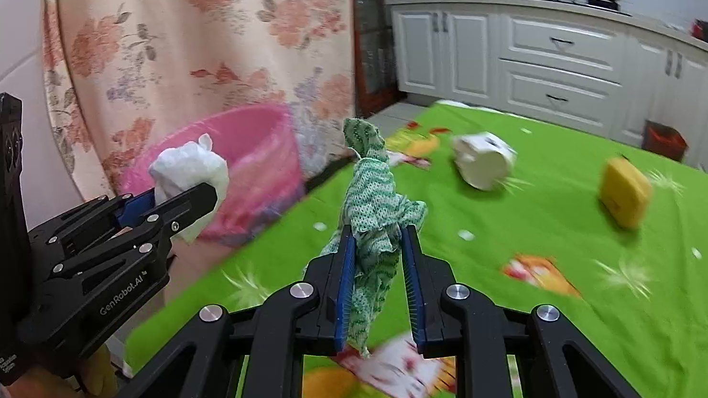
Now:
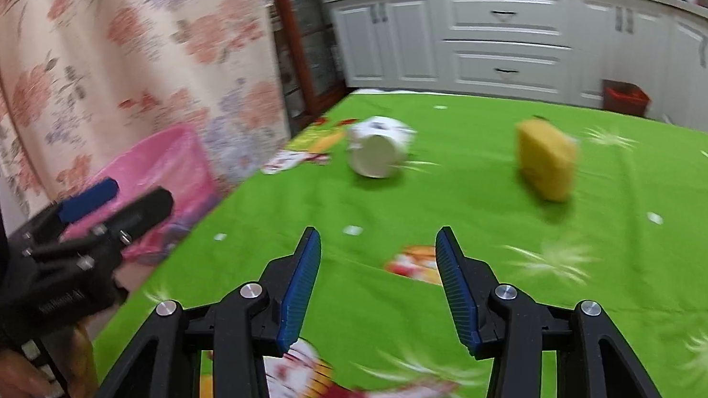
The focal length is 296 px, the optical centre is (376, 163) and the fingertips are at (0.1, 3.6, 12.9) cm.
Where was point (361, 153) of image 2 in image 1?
[472, 165]
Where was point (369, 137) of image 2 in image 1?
[486, 152]
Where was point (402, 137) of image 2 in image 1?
[510, 156]
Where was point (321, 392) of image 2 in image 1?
[449, 383]
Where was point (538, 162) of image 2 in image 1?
[621, 195]
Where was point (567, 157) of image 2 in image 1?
[645, 194]
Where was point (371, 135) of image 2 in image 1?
[488, 150]
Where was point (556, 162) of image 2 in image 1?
[638, 197]
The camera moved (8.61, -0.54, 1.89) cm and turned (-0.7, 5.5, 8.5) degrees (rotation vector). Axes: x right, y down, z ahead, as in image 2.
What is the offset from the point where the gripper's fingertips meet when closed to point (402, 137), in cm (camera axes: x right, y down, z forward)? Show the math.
In image 1: (510, 156)
Lens distortion: too large to triangulate
Depth ≈ 29.1 cm
Right of the camera = (x - centre x) * depth / focal length = (402 - 376) * 29.1 / 296 = 2.6 cm
Down from the camera = (y - centre y) * depth / focal length = (137 - 163) * 29.1 / 296 = -2.6 cm
From the fingertips = (right, down, depth) - fingertips = (2.6, -2.6, 29.1) - (0.1, 3.6, 12.9) = (2.5, -6.2, 16.2) cm
Would the fingertips close on that exact spot? no
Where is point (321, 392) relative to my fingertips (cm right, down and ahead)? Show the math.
In image 1: (449, 383)
Lens distortion: too large to triangulate
Depth ≈ 13.5 cm
Right of the camera ≈ -3.3 cm
Down from the camera ≈ 13.8 cm
From the fingertips = (right, down, depth) - fingertips = (-3.3, 13.8, 13.5) - (0.1, 3.6, 12.9) = (-3.4, 10.2, 0.6) cm
Would the fingertips close on that exact spot? no
